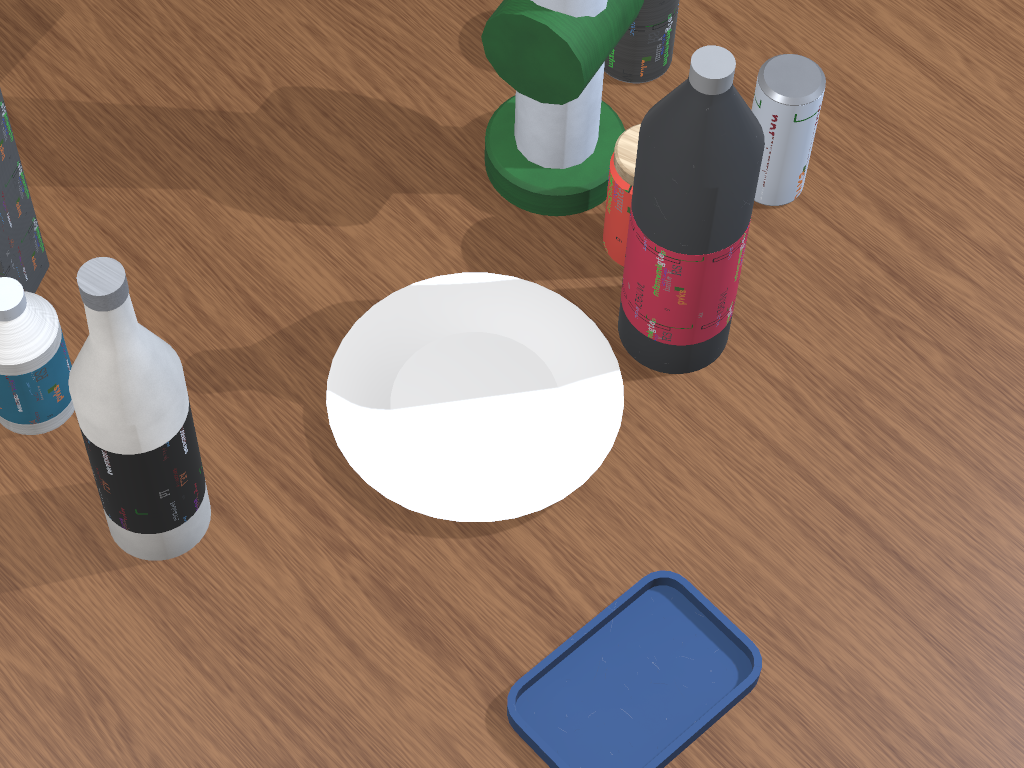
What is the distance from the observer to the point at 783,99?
1.60m

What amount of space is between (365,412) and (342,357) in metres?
0.05

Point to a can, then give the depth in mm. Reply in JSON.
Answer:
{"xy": [786, 124], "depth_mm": 1623}

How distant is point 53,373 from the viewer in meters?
1.53

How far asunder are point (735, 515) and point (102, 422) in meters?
0.48

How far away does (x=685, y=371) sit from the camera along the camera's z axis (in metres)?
1.62

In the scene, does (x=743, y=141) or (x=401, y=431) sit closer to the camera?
(x=743, y=141)

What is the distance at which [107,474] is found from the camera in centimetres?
142.8

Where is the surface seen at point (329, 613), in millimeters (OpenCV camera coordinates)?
(-132, 166, 1501)

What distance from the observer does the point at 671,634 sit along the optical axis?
149.4cm

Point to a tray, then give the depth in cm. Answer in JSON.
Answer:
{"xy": [636, 680], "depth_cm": 147.4}

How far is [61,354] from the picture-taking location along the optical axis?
5.030ft

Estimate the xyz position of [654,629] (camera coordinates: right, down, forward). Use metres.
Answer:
(0.103, 0.177, 1.496)

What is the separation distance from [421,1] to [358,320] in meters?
0.36

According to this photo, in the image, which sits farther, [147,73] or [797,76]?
[147,73]

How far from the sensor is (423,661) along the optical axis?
4.862ft

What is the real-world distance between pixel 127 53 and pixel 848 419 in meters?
0.69

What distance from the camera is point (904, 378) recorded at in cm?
162.4
